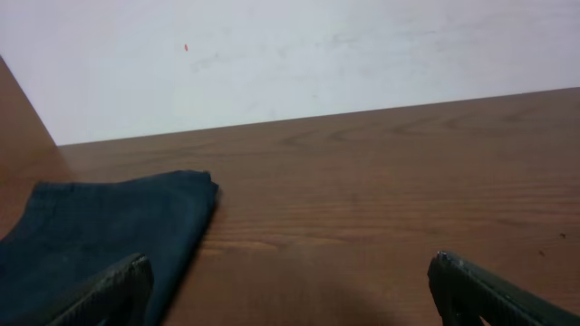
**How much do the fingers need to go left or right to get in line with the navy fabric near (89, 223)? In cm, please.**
Left 24.3 cm.

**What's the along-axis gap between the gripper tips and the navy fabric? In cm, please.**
21.1 cm.

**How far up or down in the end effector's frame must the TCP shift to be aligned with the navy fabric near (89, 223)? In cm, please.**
Down 14.6 cm.

